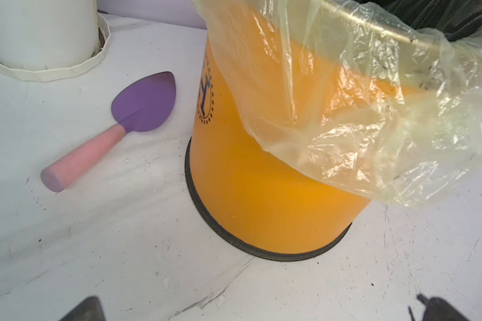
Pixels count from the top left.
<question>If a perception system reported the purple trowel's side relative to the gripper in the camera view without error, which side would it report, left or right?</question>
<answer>left</answer>
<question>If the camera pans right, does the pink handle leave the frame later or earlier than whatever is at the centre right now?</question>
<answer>earlier</answer>
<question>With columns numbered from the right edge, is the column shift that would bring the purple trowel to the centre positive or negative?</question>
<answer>negative</answer>
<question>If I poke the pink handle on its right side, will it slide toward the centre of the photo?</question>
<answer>no</answer>
